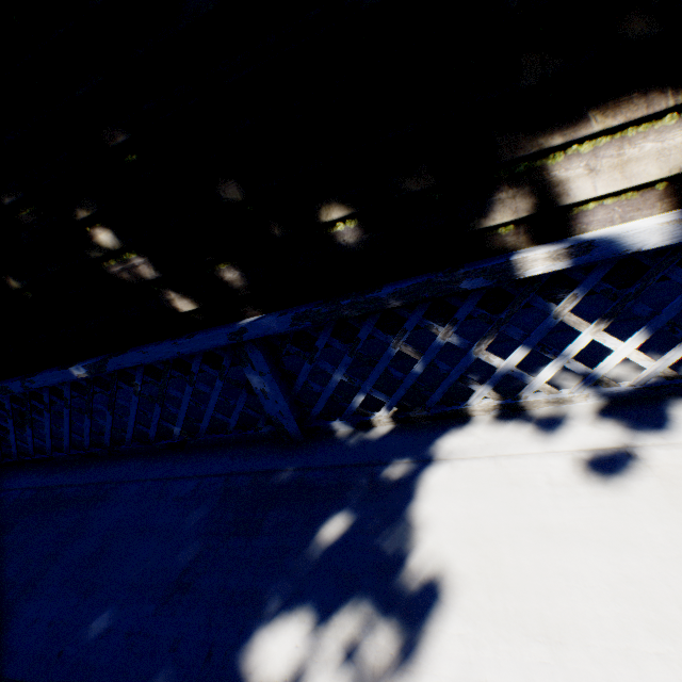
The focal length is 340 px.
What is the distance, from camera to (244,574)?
72.2 inches

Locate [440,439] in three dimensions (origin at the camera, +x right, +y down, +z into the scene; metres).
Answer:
(0.64, 0.64, 2.21)

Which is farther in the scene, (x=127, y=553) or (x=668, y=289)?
(x=668, y=289)

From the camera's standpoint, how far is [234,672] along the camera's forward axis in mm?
1455

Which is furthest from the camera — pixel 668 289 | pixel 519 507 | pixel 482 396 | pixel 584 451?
pixel 668 289

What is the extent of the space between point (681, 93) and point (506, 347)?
184cm

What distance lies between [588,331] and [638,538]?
0.99 meters

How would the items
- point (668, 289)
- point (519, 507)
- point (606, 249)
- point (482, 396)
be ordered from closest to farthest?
point (606, 249)
point (519, 507)
point (482, 396)
point (668, 289)

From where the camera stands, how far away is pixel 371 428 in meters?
2.51

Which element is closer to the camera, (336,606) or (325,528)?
(336,606)

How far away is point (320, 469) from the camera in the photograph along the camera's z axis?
233 cm

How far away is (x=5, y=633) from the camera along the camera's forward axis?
2.01 metres

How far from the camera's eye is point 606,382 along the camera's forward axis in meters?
2.01

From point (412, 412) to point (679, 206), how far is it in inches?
67.4

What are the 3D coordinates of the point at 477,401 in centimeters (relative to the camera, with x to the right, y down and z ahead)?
(90, 40, 224)

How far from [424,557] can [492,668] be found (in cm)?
45

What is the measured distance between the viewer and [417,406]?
8.41 feet

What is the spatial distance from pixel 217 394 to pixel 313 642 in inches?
69.1

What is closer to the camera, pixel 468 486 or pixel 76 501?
pixel 468 486

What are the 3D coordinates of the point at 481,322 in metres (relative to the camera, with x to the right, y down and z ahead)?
(1.37, -0.18, 3.34)

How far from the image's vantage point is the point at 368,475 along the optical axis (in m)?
2.14

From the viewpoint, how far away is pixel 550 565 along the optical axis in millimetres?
1419

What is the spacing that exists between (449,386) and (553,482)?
29.6 inches
